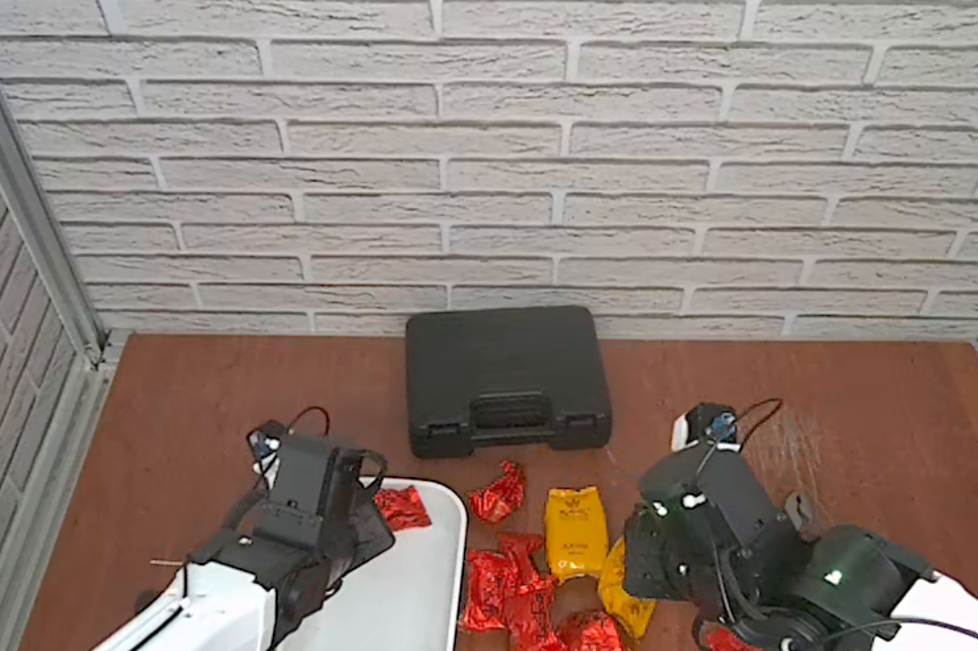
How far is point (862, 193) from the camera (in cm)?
110.3
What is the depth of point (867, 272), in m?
1.190
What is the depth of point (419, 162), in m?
1.072
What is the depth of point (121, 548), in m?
1.034
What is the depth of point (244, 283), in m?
1.207
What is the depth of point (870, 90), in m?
1.007
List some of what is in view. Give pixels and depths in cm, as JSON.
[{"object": "orange tea bag", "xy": [570, 515], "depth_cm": 102.6}, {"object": "black plastic tool case", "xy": [476, 376], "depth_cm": 117.7}]
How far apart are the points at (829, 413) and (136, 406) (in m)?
0.852
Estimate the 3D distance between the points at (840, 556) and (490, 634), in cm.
47.2
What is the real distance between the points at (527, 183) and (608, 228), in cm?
11.7
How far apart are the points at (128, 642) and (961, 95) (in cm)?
96.8
